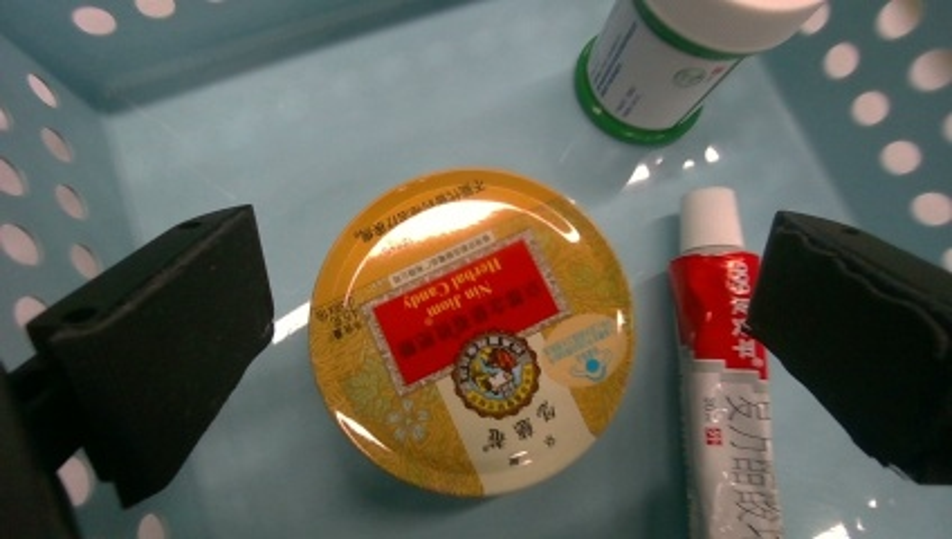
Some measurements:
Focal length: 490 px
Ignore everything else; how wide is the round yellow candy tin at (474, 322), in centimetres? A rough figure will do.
~7 cm
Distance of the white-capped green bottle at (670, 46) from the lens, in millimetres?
~107 mm
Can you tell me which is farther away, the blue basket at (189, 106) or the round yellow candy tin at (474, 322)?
the blue basket
